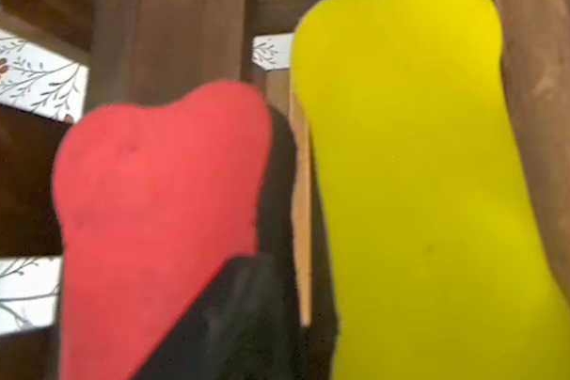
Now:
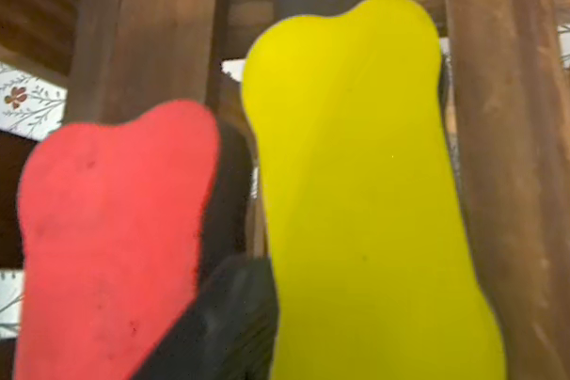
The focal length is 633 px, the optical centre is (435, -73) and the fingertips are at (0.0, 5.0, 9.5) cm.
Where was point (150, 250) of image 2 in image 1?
[201, 240]
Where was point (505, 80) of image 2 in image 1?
[557, 59]
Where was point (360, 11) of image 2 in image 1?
out of view
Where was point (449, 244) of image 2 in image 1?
[519, 229]
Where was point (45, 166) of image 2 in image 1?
[82, 149]
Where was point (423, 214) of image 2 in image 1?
[491, 199]
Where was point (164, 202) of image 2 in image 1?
[212, 188]
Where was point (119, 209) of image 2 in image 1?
[165, 195]
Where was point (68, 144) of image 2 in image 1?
[106, 127]
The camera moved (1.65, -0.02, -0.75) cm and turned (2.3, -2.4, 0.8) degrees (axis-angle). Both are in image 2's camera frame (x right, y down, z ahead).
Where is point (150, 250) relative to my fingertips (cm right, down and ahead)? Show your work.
Same point in image 1: (201, 240)
Lens distortion: small
Without the rotation = (201, 240) rotated by (-2.3, 2.4, -0.8) degrees = (231, 271)
Disparity in x = 231 − 150 = 81 px
Pixels from centre = 231 − 435 = -204 px
Depth = (focal length × move right − pixels from centre × move ahead) ÷ disparity = (633 × 1.65 − (-204) × (-0.75)) ÷ 81 = (1044.45 − 153) ÷ 81 = 891.45 ÷ 81 = 11.0 cm
Right of the camera ≈ -5.0 cm
Down from the camera ≈ 5.3 cm
Offset = (right, down, depth) − fingertips = (-5.0, 5.3, 11.0) − (0.0, 5.0, 9.5) = (-5.0, 0.3, 1.5) cm
If I closed now, would that point be between the fingertips? maybe
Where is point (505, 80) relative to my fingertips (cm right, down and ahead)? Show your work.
Same point in image 1: (557, 59)
Lens distortion: small
Without the rotation = (557, 59) rotated by (-2.3, 2.4, -0.8) degrees = (588, 85)
Disparity in x = 588 − 505 = 83 px
Pixels from centre = 588 − 435 = 153 px
Depth = (focal length × move right − pixels from centre × move ahead) ÷ disparity = (633 × 1.65 − 153 × (-0.75)) ÷ 83 = (1044.45 − (-114.75)) ÷ 83 = 1159.2 ÷ 83 = 14.0 cm
Right of the camera ≈ 1.5 cm
Down from the camera ≈ 3.2 cm
Offset = (right, down, depth) − fingertips = (1.5, 3.2, 14.0) − (0.0, 5.0, 9.5) = (1.5, -1.8, 4.5) cm
If I closed now, would that point be between the fingertips? no
